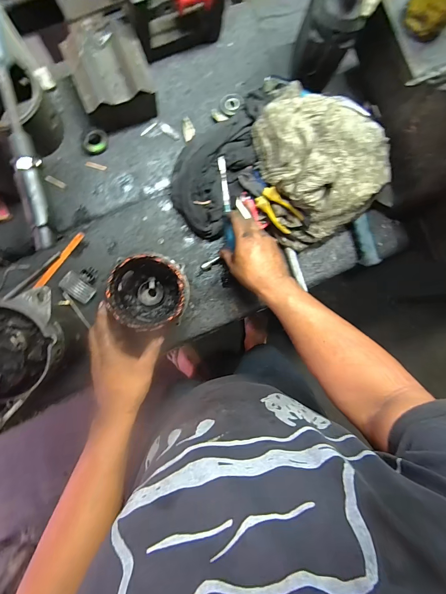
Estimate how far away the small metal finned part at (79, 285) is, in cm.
56.9
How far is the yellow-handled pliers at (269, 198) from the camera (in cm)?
56.8
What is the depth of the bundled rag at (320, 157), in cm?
56.1
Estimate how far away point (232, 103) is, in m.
0.59
